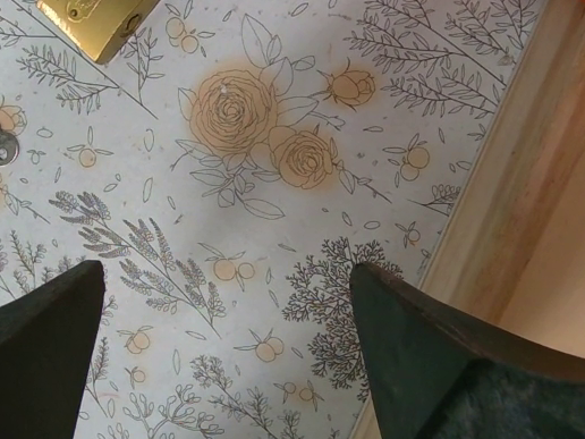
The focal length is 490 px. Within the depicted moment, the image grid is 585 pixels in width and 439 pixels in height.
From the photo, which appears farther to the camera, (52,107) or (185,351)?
(185,351)

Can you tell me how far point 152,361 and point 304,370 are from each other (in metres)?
0.080

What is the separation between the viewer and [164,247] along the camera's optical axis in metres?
0.244

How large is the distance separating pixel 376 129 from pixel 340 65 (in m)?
0.034

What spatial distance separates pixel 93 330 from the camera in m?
0.134

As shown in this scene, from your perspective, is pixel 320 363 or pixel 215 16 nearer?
pixel 215 16

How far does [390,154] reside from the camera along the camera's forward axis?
0.773ft

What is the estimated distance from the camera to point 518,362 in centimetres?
7.8

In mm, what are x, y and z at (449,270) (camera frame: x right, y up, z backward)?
(65, -21, -216)

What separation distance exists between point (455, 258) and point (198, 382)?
0.466 feet

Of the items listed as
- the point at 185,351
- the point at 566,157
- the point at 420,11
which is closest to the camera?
the point at 566,157

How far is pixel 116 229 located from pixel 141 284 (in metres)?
0.031

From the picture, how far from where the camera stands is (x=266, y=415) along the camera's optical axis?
10.16 inches

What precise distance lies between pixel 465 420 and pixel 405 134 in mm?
170

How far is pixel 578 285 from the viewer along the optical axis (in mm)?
239

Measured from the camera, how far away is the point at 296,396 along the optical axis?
256 millimetres

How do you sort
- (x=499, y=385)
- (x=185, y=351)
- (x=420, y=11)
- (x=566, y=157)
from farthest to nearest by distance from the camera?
(x=185, y=351) > (x=420, y=11) > (x=566, y=157) > (x=499, y=385)

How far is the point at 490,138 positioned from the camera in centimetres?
22.6

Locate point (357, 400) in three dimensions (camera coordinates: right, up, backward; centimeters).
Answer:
(3.2, -9.2, -25.6)

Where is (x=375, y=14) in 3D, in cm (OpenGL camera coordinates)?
(3.7, 9.2, -22.5)

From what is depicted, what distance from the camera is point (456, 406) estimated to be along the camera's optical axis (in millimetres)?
85

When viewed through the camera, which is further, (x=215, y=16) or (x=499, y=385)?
(x=215, y=16)

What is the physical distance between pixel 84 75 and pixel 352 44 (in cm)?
12.9
